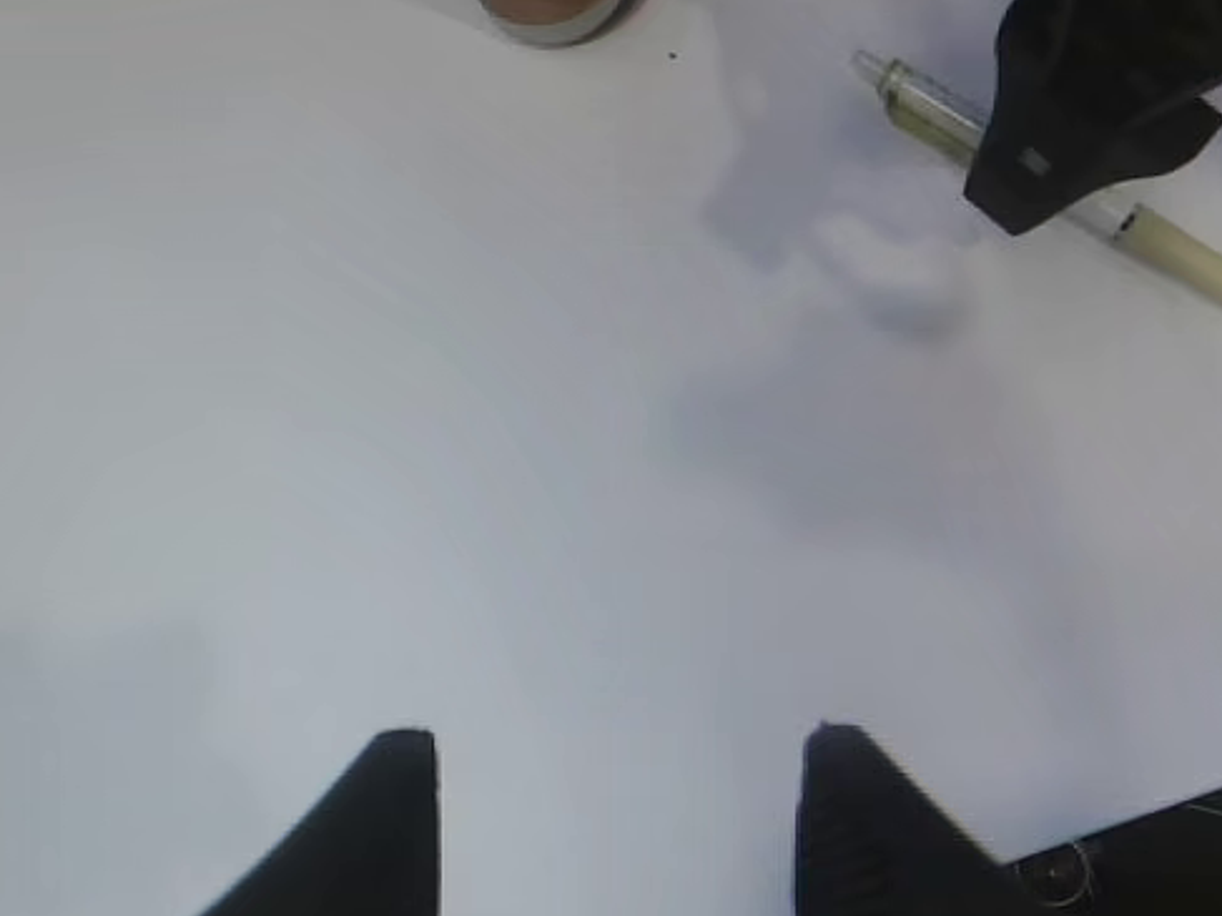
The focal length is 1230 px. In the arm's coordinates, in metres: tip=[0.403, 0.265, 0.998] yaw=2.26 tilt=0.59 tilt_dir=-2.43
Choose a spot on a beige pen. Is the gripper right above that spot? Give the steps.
Beige pen: at (919, 104)
Spot straight below the gripper: (614, 787)
Error right in the picture ≈ 0.091 m
Error up in the picture ≈ 0.201 m
Picture right, in the arm's axes = (cos(yaw), sin(yaw)) = (cos(2.26), sin(2.26)) = (-0.636, 0.772)
Picture up, in the arm's axes = (-sin(yaw), cos(yaw)) = (-0.772, -0.636)
Move = error right * picture right + error up * picture up = 0.091 * (-0.636, 0.772) + 0.201 * (-0.772, -0.636) = (-0.213, -0.058) m
Goal = tip + move = (0.403, 0.265) + (-0.213, -0.058) = (0.190, 0.207) m
Distance to move = sqrt((-0.213)^2 + (-0.058)^2) = 0.221 m
Lined up (within 0.02 m)? 0.221 >= 0.02, so no
